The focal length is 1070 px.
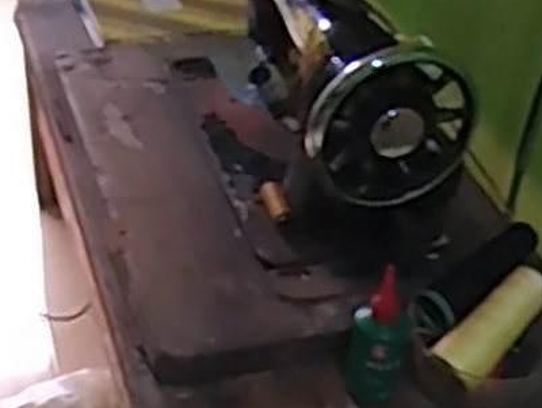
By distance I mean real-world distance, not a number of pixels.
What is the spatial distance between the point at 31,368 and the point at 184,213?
6.022 feet

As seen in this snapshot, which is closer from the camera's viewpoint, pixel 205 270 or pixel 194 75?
pixel 205 270

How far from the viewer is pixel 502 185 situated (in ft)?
3.44

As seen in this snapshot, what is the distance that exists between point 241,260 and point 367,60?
21.9cm

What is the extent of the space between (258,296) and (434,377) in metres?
0.17

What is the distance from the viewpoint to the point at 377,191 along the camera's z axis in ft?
2.81

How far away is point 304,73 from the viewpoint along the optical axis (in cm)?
89.8

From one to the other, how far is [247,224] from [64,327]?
3.762ft

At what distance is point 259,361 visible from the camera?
0.84m

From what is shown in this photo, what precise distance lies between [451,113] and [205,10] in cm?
54.8

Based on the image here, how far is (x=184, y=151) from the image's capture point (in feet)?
3.45

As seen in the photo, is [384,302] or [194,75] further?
[194,75]

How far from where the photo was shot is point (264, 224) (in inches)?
38.49

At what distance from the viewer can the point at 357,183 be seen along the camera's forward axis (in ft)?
2.77

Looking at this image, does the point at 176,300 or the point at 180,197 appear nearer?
the point at 176,300

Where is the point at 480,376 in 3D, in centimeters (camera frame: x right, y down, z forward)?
(15.6, 12.9, 79.5)

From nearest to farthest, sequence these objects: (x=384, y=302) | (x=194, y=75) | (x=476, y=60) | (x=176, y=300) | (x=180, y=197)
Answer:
1. (x=384, y=302)
2. (x=176, y=300)
3. (x=180, y=197)
4. (x=476, y=60)
5. (x=194, y=75)

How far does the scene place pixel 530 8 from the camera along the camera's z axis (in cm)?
100.9

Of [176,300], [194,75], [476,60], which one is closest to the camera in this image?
[176,300]

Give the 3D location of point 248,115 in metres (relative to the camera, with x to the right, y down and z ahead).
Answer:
(-0.023, -0.092, 1.126)

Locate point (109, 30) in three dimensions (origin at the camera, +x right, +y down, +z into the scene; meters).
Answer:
(-0.190, -0.204, 1.282)

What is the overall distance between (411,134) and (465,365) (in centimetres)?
18.3

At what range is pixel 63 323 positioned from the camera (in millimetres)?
2052
